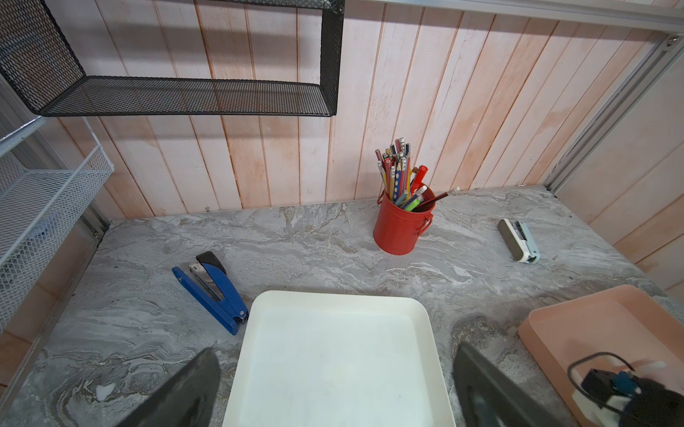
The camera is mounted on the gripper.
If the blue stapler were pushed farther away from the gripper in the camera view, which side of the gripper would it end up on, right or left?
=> left
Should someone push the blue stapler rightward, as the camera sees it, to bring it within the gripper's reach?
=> yes
